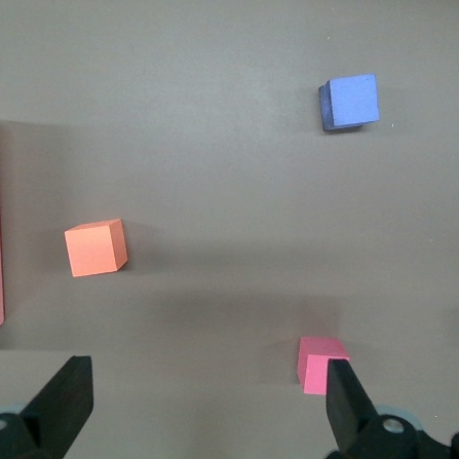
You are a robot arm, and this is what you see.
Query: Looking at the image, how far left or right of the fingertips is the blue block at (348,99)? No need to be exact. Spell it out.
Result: right: fifteen centimetres
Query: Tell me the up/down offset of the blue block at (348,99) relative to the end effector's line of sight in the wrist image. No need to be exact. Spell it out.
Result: up: eighteen centimetres
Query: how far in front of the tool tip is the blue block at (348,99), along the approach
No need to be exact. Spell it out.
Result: thirty-five centimetres
